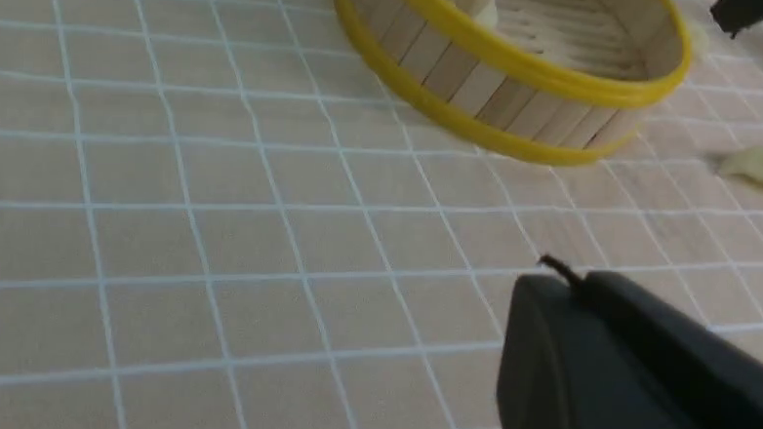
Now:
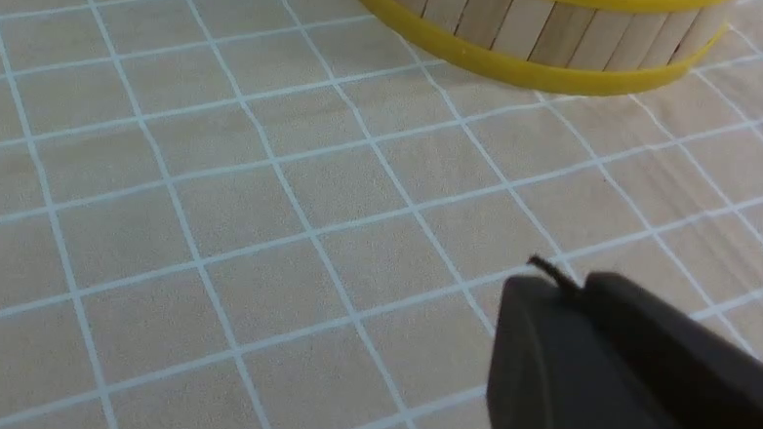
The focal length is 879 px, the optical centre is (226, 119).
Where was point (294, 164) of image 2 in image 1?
[276, 152]
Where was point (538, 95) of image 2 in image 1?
[476, 148]
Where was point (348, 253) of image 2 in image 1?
[307, 228]
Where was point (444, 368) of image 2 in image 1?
[365, 328]
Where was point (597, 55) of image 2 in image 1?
[530, 126]
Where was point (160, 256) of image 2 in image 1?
[159, 194]
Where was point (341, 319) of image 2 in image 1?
[292, 274]
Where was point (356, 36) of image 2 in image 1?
[342, 68]
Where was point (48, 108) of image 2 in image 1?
[87, 61]
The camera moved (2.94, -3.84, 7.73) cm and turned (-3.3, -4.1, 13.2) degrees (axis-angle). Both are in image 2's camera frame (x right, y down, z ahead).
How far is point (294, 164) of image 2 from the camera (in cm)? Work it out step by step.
Match in image 1: (276, 152)
Lens distortion: small
Corrected for the turn = (276, 152) rotated by (3.3, 4.1, -13.2) degrees = (339, 82)
Disparity in y = 82 - 164 = -82 px
Pixels from centre = 82 - 119 = -37 px
Depth = (focal length * move down - pixels from centre * move ahead) / disparity = (879 * (-3.84) - (-37) * 7.73) / (-82) = (-3375.36 - (-286.01)) / (-82) = -3089.35 / (-82) = 37.7 cm
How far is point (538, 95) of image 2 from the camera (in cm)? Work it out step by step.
Match in image 1: (476, 148)
Lens distortion: small
Corrected for the turn = (476, 148) rotated by (3.3, 4.1, -13.2) degrees = (540, 31)
Disparity in y = 31 - 95 = -64 px
Pixels from centre = 31 - 119 = -88 px
Depth = (focal length * move down - pixels from centre * move ahead) / disparity = (879 * (-3.84) - (-88) * 7.73) / (-64) = (-3375.36 - (-680.24)) / (-64) = -2695.12 / (-64) = 42.1 cm
